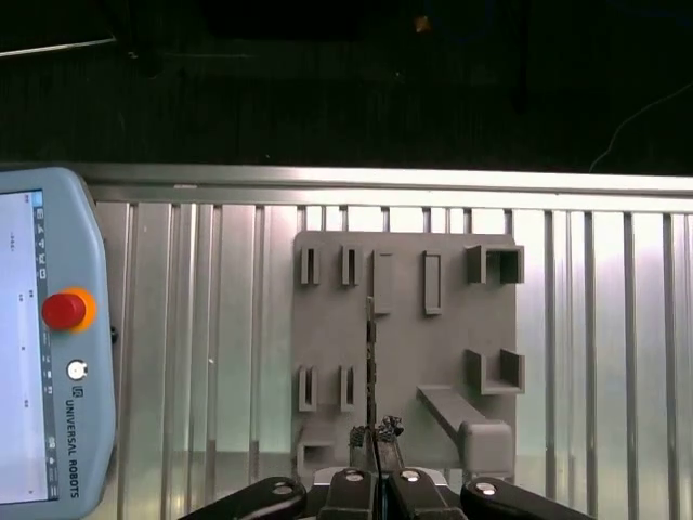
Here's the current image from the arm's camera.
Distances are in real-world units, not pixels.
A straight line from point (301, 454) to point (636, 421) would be 13 inches long.
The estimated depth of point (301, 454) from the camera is 14 inches.
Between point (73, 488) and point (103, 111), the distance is 45 inches.
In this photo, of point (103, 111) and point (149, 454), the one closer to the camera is point (149, 454).
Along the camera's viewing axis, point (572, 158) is 49 inches out.
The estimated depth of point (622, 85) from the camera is 50 inches.
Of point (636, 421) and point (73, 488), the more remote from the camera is point (636, 421).
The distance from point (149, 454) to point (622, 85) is 60 inches.
